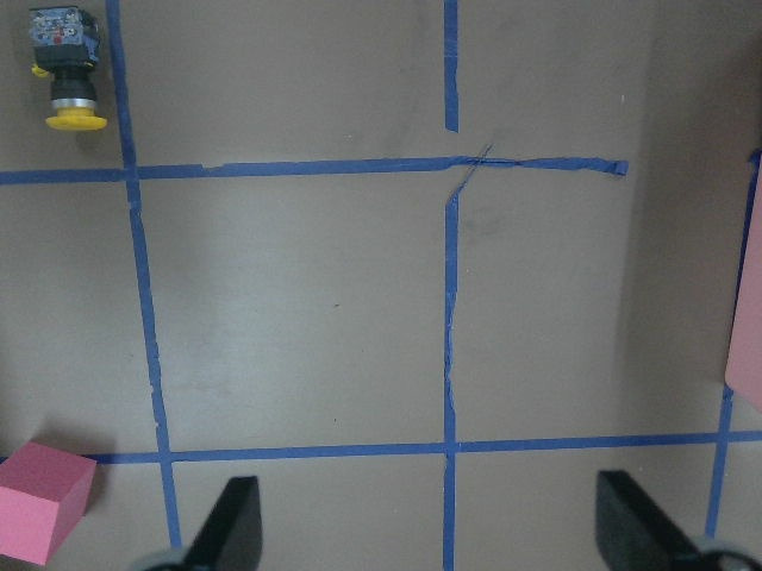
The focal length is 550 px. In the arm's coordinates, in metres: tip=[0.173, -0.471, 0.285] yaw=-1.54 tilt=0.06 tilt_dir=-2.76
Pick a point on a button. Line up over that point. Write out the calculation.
Button: at (70, 73)
Where the gripper would land: (393, 302)
Error right in the image ≈ -0.218 m
Error up in the image ≈ 0.174 m
Image right, in the arm's axes = (cos(yaw), sin(yaw)) = (cos(-1.54), sin(-1.54)) = (0.031, -1.000)
Image up, in the arm's axes = (-sin(yaw), cos(yaw)) = (1.000, 0.031)
Move = error right * image right + error up * image up = -0.218 * (0.031, -1.000) + 0.174 * (1.000, 0.031) = (0.167, 0.223) m
Target = tip + move = (0.173, -0.471) + (0.167, 0.223) = (0.340, -0.248) m
Distance to move = sqrt(0.167^2 + 0.223^2) = 0.279 m
Lined up before moving (within 0.02 m)? 0.279 >= 0.02, so no
